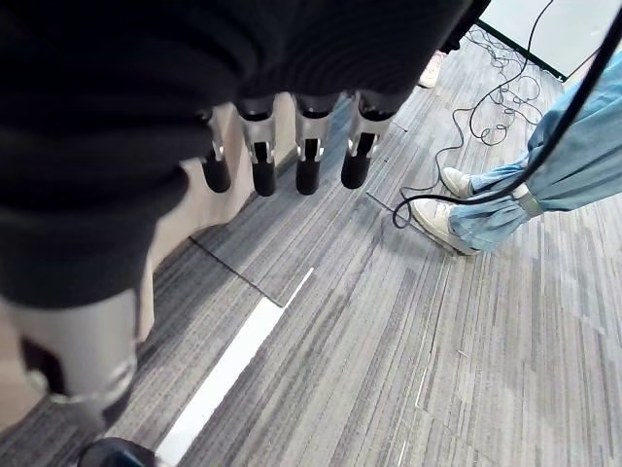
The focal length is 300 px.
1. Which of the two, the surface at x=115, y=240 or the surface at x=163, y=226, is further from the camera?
the surface at x=163, y=226
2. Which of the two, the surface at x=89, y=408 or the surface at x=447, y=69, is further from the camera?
the surface at x=447, y=69
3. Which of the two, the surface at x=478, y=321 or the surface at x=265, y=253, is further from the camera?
the surface at x=478, y=321
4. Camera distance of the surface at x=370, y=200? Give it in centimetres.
87.3 centimetres
